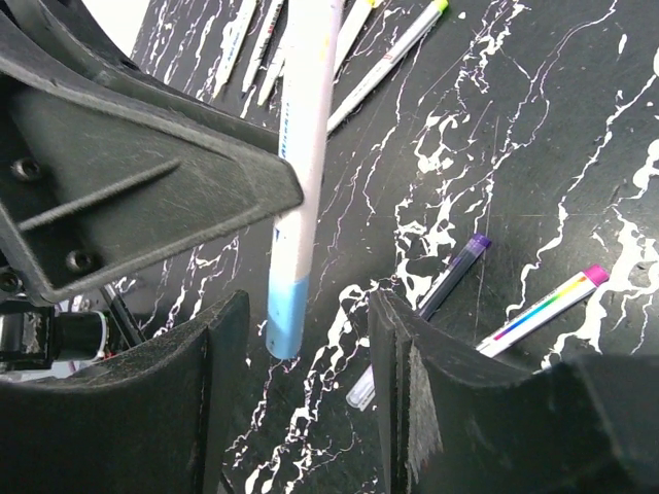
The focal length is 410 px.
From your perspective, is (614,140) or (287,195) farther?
(614,140)

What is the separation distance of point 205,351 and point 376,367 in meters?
0.056

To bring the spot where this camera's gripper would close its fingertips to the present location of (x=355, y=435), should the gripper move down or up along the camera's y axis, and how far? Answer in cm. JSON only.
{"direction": "down", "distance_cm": 11.1}

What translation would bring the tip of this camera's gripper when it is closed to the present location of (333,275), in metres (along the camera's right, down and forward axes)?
(0.010, 0.002, 0.161)

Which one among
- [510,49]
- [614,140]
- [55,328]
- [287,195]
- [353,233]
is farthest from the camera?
[55,328]

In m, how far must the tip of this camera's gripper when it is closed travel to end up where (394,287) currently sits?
0.136

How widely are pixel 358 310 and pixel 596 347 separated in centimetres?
14.5

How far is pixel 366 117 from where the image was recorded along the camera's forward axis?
312 millimetres

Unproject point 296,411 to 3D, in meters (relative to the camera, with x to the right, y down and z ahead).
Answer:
(-0.027, 0.125, 0.314)

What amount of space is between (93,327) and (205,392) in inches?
19.60

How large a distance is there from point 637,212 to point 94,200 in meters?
0.232

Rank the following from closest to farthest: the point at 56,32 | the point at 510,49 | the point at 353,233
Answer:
1. the point at 56,32
2. the point at 510,49
3. the point at 353,233

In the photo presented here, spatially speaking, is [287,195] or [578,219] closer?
[287,195]

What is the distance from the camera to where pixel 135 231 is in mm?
121

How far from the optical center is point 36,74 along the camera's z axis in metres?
0.103

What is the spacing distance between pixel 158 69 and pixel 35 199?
51.9cm

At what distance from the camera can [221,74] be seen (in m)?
0.442

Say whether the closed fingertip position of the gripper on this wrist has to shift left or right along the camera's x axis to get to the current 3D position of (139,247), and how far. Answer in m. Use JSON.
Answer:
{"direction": "left", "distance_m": 0.050}

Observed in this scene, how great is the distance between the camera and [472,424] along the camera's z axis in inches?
2.07

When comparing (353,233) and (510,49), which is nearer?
(510,49)

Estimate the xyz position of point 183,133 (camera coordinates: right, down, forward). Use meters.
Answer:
(-0.039, -0.031, 0.107)

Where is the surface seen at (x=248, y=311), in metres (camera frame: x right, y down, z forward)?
(-0.028, 0.021, 0.141)

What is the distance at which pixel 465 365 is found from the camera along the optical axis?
0.250ft

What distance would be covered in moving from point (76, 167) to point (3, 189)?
0.019 meters

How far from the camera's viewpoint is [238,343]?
124 mm

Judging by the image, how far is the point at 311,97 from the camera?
10.3 cm

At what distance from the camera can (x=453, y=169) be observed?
0.855 ft
